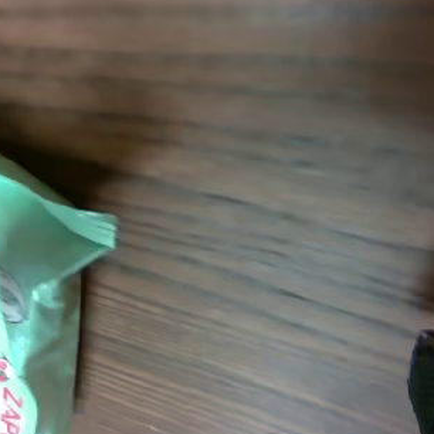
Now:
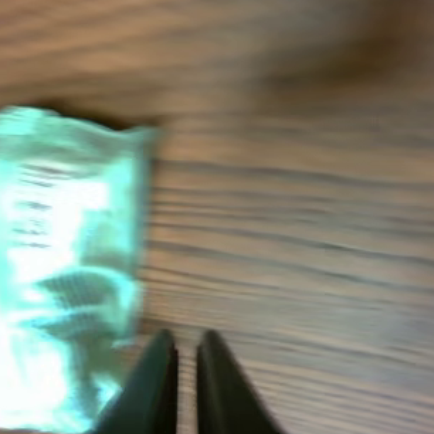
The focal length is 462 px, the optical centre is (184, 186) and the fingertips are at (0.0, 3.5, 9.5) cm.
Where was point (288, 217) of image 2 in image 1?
[244, 255]
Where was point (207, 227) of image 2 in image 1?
[152, 249]
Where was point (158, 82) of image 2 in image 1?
[98, 72]
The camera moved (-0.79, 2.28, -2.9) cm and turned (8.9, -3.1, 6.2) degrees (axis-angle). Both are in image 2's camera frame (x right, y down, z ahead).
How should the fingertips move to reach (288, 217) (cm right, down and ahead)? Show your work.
In image 1: (244, 255)
Lens distortion: small
Without the rotation = (244, 255) rotated by (-8.9, 3.1, -6.2) degrees = (284, 323)
Disparity in y = 323 − 217 = 106 px
Pixels from centre = 323 − 186 = 137 px
Depth = (focal length × move down − pixels from centre × move ahead) / disparity = (462 × 2.28 − 137 × (-2.9)) / 106 = (1053.36 − (-397.3)) / 106 = 1450.66 / 106 = 13.7 cm
Right of the camera = (x − centre x) × depth / focal length = (288 − 184) × 13.7 / 462 = 3.1 cm
Down from the camera = (y − centre y) × depth / focal length = (217 − 186) × 13.7 / 462 = 0.9 cm
From the fingertips = (right, down, depth) − fingertips = (3.1, 0.9, 13.7) − (0.0, 3.5, 9.5) = (3.1, -2.6, 4.2) cm
Between the fingers? no
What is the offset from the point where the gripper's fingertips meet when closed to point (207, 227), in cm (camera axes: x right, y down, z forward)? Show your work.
In image 1: (152, 249)
Lens distortion: small
Without the rotation = (152, 249) rotated by (-8.9, 3.1, -6.2) degrees = (188, 326)
Disparity in y = 326 − 227 = 99 px
Pixels from centre = 326 − 186 = 140 px
Depth = (focal length × move down − pixels from centre × move ahead) / disparity = (462 × 2.28 − 140 × (-2.9)) / 99 = (1053.36 − (-406)) / 99 = 1459.36 / 99 = 14.7 cm
Right of the camera = (x − centre x) × depth / focal length = (207 − 184) × 14.7 / 462 = 0.7 cm
Down from the camera = (y − centre y) × depth / focal length = (227 − 186) × 14.7 / 462 = 1.3 cm
From the fingertips = (right, down, depth) − fingertips = (0.7, 1.3, 14.7) − (0.0, 3.5, 9.5) = (0.7, -2.2, 5.2) cm
Between the fingers? no
